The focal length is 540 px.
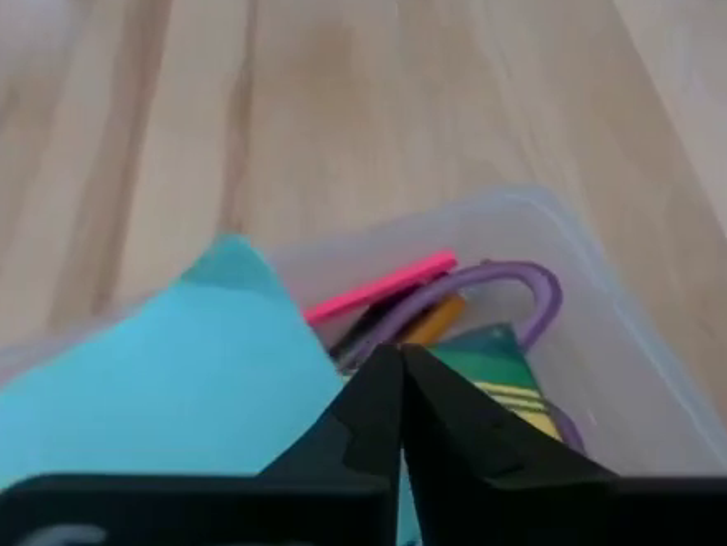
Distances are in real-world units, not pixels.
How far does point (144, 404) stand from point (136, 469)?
14 mm

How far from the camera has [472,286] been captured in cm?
19.3

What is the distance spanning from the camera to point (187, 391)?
118 millimetres

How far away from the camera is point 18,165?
227mm

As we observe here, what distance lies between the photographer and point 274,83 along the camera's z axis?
0.251 m

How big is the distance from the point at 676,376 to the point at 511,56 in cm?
16.2

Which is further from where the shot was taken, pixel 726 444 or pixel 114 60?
pixel 114 60

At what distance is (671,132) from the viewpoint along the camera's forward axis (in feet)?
0.758

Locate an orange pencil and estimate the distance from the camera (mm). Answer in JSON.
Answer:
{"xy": [434, 322], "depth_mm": 180}

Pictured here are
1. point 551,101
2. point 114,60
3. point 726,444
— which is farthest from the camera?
point 114,60

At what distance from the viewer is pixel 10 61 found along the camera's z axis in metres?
0.263

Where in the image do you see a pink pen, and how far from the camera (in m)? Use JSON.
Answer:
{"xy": [384, 284], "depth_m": 0.181}

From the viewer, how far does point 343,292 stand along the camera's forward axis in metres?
0.193

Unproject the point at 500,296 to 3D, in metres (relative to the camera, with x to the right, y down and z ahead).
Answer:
(0.048, 0.008, 0.192)

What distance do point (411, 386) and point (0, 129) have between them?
0.246 m

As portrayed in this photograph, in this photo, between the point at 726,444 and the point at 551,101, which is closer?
the point at 726,444

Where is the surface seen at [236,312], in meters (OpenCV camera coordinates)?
(-0.030, 0.009, 0.124)

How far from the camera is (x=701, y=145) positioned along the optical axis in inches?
8.96

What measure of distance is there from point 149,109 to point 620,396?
0.741ft
